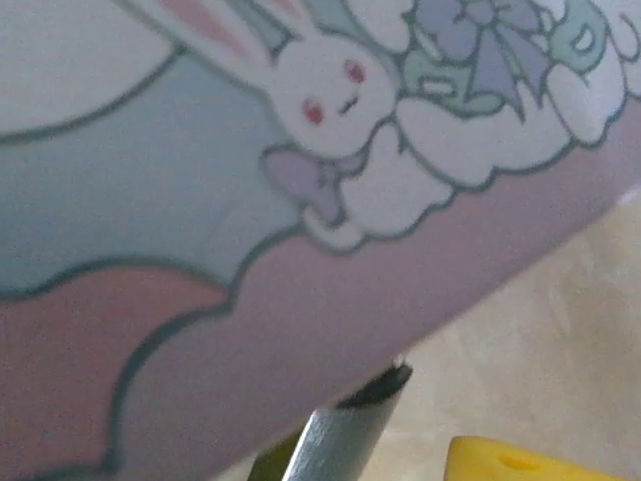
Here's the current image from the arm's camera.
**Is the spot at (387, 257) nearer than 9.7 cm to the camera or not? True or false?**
True.

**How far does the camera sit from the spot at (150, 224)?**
3.8 cm.

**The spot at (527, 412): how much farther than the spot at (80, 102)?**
12.8 cm.

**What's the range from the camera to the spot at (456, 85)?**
5.6 cm.

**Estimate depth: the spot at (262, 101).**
4.5 cm.

